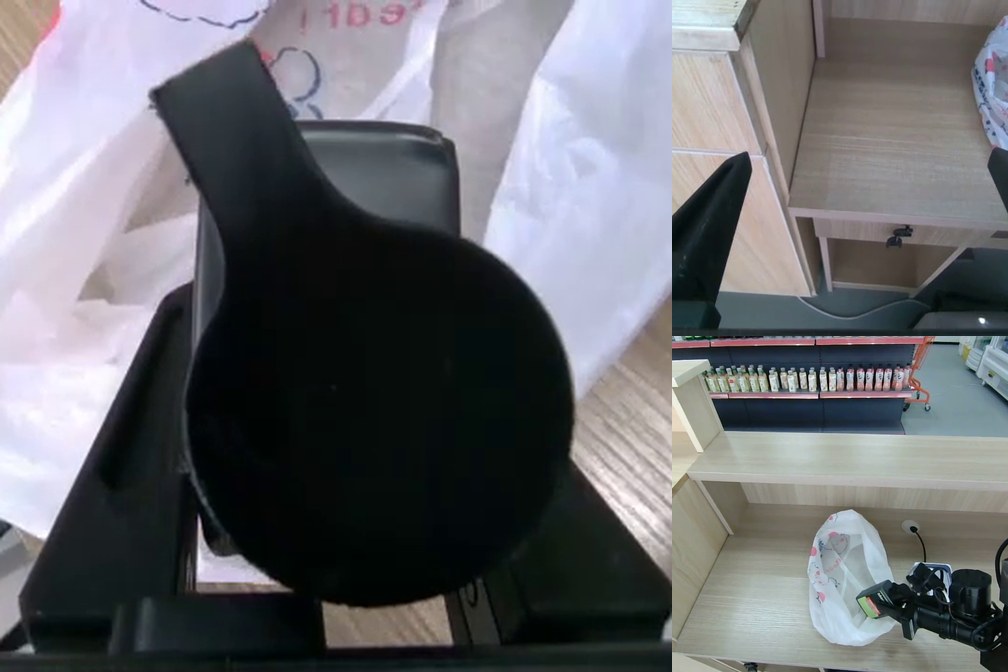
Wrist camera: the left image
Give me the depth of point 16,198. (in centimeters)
15.1 centimeters

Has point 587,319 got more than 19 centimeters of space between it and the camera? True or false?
false

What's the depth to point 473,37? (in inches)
9.0 inches

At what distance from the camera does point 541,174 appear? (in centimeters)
15.9 centimeters

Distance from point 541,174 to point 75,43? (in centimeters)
13.2 centimeters

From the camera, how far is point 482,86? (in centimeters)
21.9 centimeters

